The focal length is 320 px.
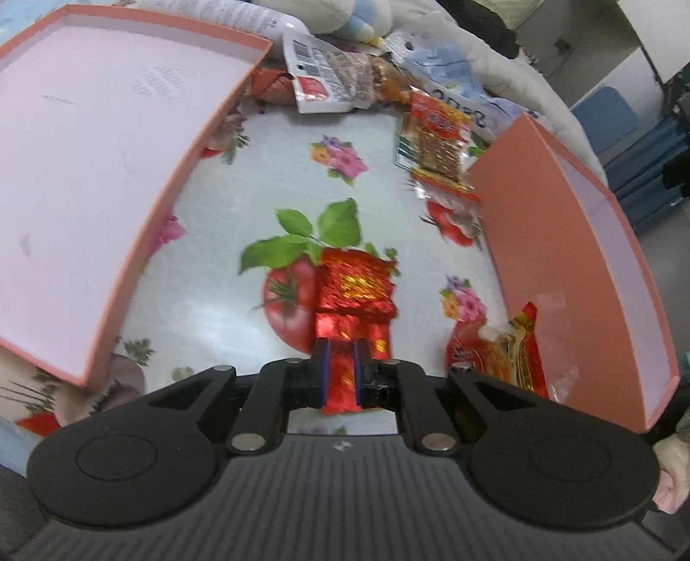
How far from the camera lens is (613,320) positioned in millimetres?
187

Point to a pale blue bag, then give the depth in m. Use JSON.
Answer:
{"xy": [449, 74], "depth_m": 0.471}

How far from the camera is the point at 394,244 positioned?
26.7cm

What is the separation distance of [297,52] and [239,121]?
0.359 ft

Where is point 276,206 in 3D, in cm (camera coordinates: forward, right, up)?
(22.9, -5.0, 4.7)

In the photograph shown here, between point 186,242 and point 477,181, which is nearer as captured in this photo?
point 186,242

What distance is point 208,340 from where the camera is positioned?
166 mm

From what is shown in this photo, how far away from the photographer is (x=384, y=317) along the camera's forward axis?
0.696 feet

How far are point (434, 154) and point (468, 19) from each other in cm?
61.4

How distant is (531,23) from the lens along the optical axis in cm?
131.9

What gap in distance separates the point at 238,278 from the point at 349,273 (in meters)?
0.073

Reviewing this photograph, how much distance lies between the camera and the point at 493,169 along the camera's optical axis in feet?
1.102

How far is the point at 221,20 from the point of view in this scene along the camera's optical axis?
9.99 inches

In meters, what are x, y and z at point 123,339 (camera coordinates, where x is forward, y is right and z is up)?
(0.141, -0.119, -0.037)

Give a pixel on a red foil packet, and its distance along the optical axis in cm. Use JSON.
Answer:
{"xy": [356, 289], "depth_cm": 21.2}

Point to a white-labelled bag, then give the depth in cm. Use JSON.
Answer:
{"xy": [332, 78], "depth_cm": 29.6}

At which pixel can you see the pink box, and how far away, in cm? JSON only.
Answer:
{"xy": [561, 242], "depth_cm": 24.6}

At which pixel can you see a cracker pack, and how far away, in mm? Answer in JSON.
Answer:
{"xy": [436, 138], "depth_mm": 362}

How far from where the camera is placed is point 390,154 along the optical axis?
32.4 cm

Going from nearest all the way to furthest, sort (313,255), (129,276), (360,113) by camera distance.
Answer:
(129,276), (313,255), (360,113)

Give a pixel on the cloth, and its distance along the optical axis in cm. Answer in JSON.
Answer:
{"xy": [302, 173], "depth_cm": 25.7}

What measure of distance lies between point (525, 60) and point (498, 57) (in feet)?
3.440

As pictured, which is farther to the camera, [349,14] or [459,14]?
[459,14]
